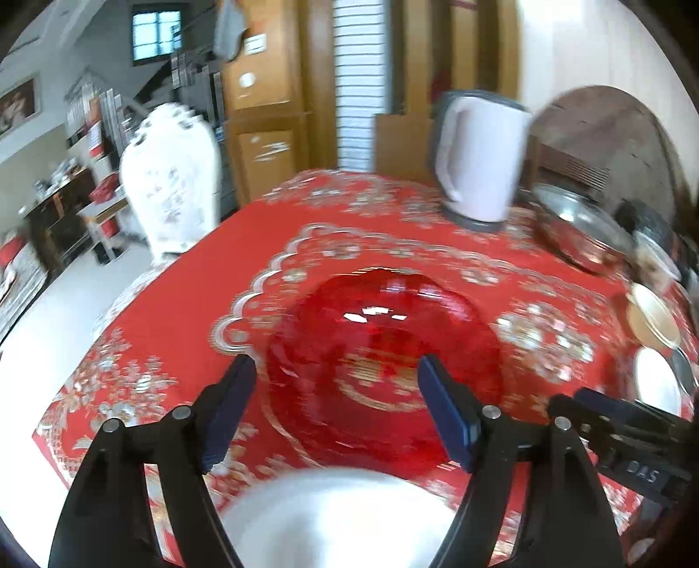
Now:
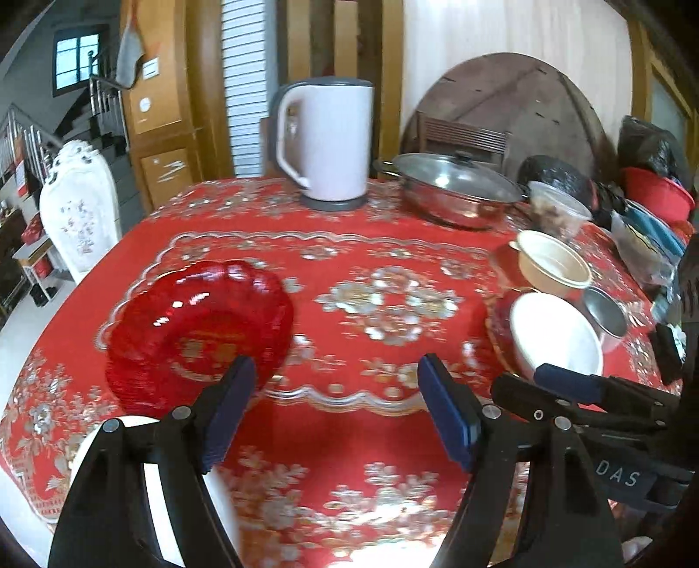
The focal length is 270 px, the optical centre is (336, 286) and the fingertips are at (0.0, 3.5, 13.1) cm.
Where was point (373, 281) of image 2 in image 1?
[531, 316]
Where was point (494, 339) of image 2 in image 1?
[621, 388]
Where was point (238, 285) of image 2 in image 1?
[429, 305]
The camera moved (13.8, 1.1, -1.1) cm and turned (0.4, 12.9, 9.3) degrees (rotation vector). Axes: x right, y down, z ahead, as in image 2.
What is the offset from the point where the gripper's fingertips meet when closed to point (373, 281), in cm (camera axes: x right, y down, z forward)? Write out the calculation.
Match in image 1: (531, 316)
Lens distortion: too large to triangulate
Depth by eye ≈ 33.9 cm
Right of the camera = (x - centre x) * depth / focal length = (373 - 336) * 33.9 / 270 = 4.6 cm
Down from the camera = (y - centre y) * depth / focal length = (281 - 286) * 33.9 / 270 = -0.6 cm
From the fingertips = (right, down, depth) - fingertips = (4.6, -0.6, 33.9) - (0.0, 3.5, 13.1) = (4.6, -4.1, 20.8) cm
Between the fingers? no
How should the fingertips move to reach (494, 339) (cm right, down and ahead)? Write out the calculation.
Match in image 1: (621, 388)
Lens distortion: too large to triangulate
Depth by eye ≈ 23.4 cm
Right of the camera ≈ 15.9 cm
Down from the camera ≈ 5.4 cm
From the fingertips = (right, down, depth) - fingertips = (15.9, 5.4, 23.4) - (0.0, 3.5, 13.1) = (15.9, 1.9, 10.3) cm
Between the fingers? no
